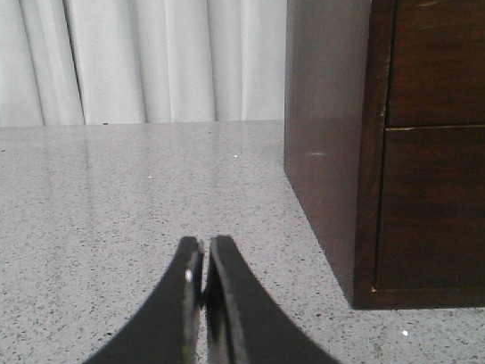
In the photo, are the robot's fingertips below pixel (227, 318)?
No.
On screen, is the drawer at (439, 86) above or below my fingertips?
In the shot, the drawer at (439, 86) is above the fingertips.
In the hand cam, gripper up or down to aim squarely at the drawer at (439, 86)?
Shift up, then it points at the drawer at (439, 86).
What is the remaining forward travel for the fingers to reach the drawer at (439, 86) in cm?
About 12.7 centimetres.
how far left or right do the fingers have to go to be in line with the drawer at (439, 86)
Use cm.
Something like 12.4 centimetres right.
